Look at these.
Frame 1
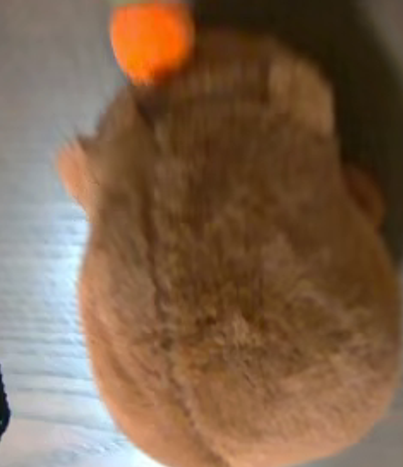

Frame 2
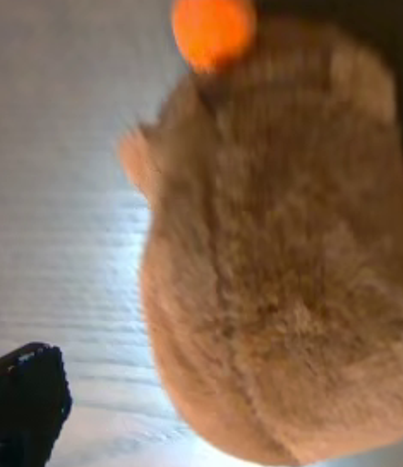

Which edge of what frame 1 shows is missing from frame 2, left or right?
right
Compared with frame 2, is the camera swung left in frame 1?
no
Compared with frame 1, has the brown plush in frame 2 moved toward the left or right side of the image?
right
